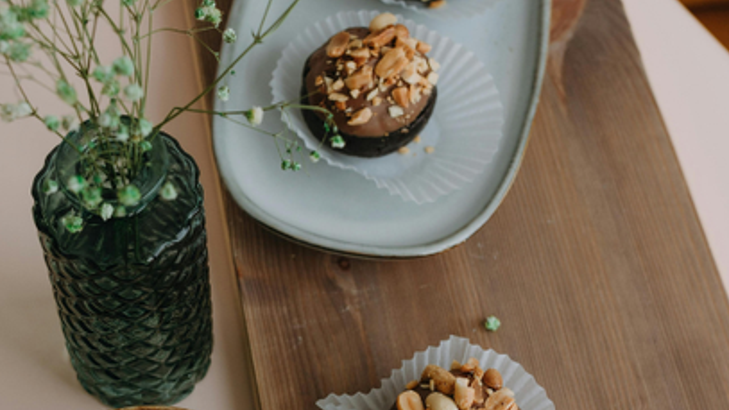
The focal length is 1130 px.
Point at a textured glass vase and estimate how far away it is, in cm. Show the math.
Position in the image: (129, 280)
Edges: (86, 126), (151, 401)
Size in pixels = √((151 - 86)² + (401 - 126)²) = 283 px
Physical size ≈ 10.2 cm
Depth = focal length × physical size / size in pixels = 1130 × 10.2 / 283 = 40.7 cm
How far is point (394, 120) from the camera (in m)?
0.484
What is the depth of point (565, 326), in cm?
48.8
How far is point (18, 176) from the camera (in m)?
0.536
